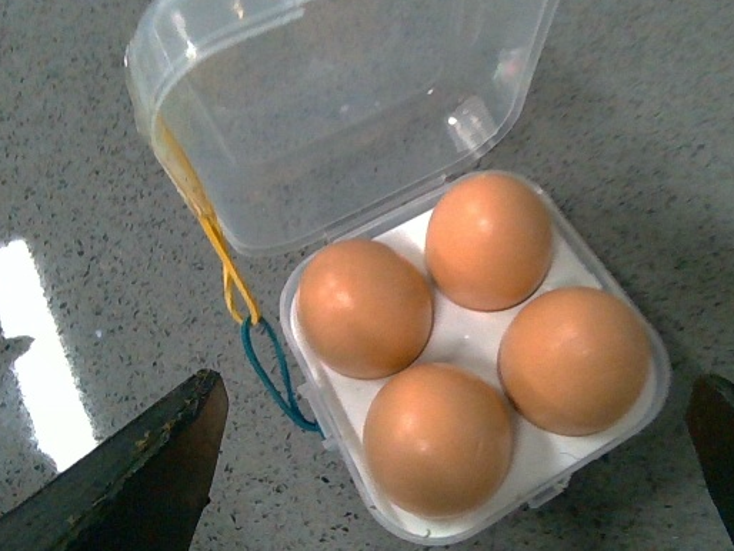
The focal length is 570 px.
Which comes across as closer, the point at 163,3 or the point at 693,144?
the point at 163,3

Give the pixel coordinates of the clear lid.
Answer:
[359, 83]

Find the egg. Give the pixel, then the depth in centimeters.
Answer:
(436, 438), 14.4 centimeters

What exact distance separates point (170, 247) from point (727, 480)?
0.22m

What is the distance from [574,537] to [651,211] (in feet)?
0.44

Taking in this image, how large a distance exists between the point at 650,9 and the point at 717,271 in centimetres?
15.4

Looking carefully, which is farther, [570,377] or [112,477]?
[570,377]

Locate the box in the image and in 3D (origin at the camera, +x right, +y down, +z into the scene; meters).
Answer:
(446, 530), at (0.021, 0.069, 0.153)

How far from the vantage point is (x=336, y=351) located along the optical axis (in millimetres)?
171

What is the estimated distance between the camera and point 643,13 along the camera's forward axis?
0.28 m

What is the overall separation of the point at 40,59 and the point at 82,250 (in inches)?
5.08

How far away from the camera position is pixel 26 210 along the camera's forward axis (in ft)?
0.87

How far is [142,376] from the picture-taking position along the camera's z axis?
8.84 inches

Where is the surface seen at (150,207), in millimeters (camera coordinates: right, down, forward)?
(-96, -30, 259)

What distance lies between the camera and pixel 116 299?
9.47 inches

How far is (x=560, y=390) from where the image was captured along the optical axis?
0.15m

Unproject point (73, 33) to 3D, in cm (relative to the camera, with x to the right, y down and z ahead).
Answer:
(-16.1, -13.3, 31.6)

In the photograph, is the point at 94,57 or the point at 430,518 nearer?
the point at 430,518

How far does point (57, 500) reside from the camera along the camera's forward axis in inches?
2.74

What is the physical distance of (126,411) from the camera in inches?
8.62
